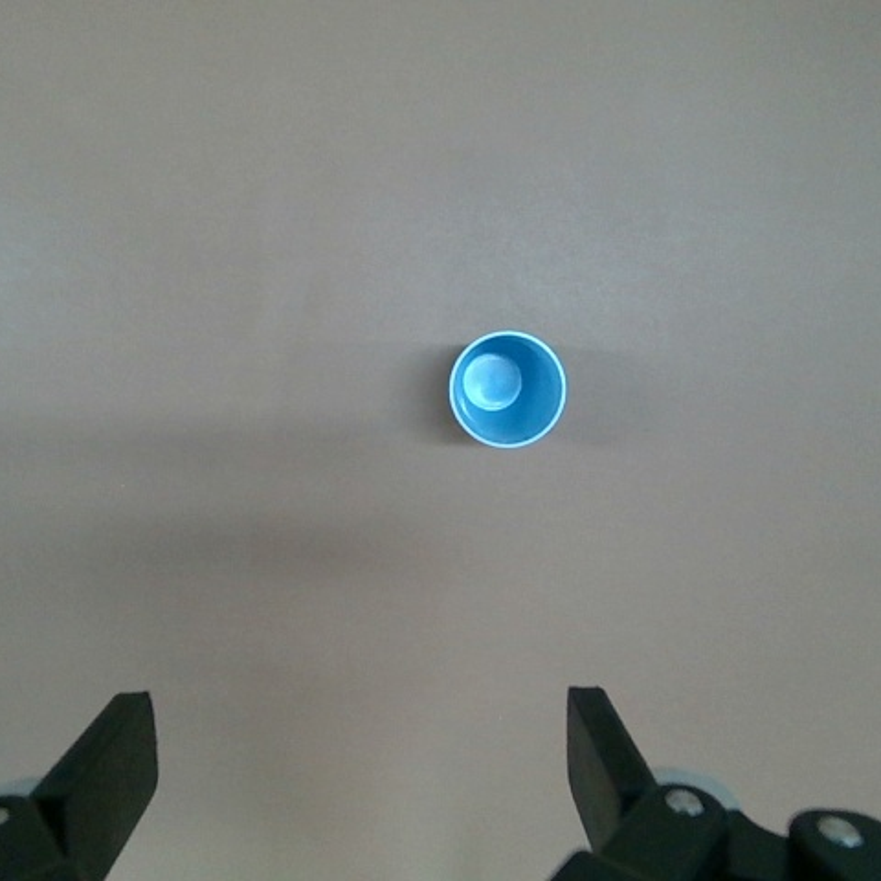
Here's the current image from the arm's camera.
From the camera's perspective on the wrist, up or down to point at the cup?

Up

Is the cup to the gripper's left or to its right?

Right

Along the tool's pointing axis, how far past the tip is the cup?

~423 mm

